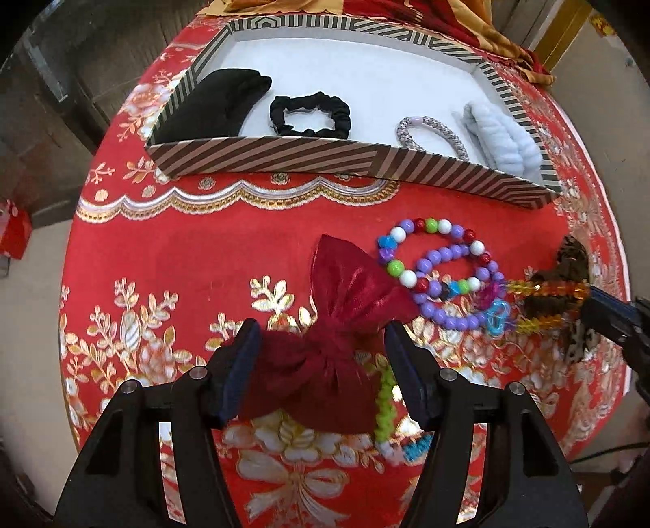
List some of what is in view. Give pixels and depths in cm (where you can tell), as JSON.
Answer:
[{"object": "black scrunchie", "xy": [311, 113], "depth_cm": 17.1}, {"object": "dark red satin bow", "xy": [336, 325], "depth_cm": 11.9}, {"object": "multicoloured bead bracelet", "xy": [426, 252]}, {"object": "amber bead bracelet", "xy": [544, 289]}]

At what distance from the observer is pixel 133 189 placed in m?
0.147

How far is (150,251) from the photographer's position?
13.8 centimetres

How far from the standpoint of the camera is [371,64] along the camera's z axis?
20.0 cm

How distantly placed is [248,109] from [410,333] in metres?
0.197

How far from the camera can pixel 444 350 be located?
0.445 feet

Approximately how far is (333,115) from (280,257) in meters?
0.110

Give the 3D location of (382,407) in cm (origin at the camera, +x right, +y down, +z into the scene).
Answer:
(3.3, 7.7, 11.7)

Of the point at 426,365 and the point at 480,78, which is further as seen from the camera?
the point at 480,78

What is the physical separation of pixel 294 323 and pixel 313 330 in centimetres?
1.7

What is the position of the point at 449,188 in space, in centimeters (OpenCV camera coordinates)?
(9.5, -5.7, 16.2)

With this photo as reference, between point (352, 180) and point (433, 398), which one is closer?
point (433, 398)

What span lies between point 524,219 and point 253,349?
236 millimetres

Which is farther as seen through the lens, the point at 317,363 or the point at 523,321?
the point at 523,321

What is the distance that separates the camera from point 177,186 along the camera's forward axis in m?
0.151

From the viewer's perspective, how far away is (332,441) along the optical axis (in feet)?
0.388

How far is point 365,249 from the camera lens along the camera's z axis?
14.8 cm

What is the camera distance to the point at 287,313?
136 millimetres
